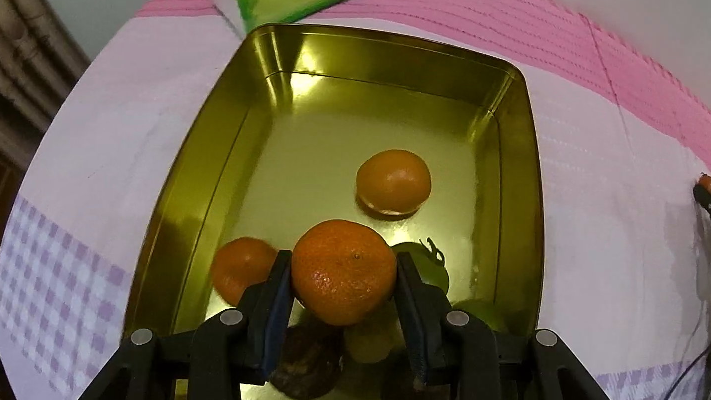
Interpolating halfway from the dark brown fruit at (306, 373) toward the green tomato at (428, 260), is the new point to the right or left of where you started?
right
Plotting raw top-origin pixel (x, y) centers on a standard y-up chart, which point sits nearer the chart's top, the green tomato at (428, 260) or the dark brown fruit at (306, 373)?
the dark brown fruit
Ranking the objects by how close they appear to the image's bottom edge, closest first, does the dark brown fruit at (306, 373) rank above the orange fruit at (342, 265)?
yes
To carry something from the dark brown fruit at (306, 373) over to the green tomato at (428, 260), which direction in the camera image does the arm travel, left or right?
right
